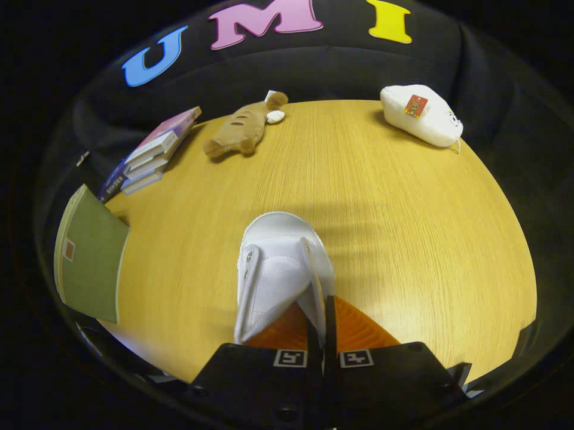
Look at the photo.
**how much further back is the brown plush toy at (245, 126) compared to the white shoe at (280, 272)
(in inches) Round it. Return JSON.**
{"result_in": 8}

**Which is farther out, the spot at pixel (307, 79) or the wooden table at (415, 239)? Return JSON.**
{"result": "spot at pixel (307, 79)"}

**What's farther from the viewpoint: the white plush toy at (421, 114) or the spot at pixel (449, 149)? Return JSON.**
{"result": "spot at pixel (449, 149)"}

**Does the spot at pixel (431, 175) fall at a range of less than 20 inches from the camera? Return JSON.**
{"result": true}

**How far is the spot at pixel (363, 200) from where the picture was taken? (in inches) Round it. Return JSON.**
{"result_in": 10}

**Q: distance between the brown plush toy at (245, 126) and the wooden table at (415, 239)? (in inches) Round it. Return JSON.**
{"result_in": 15}

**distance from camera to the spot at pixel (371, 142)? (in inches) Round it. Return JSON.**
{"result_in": 12}

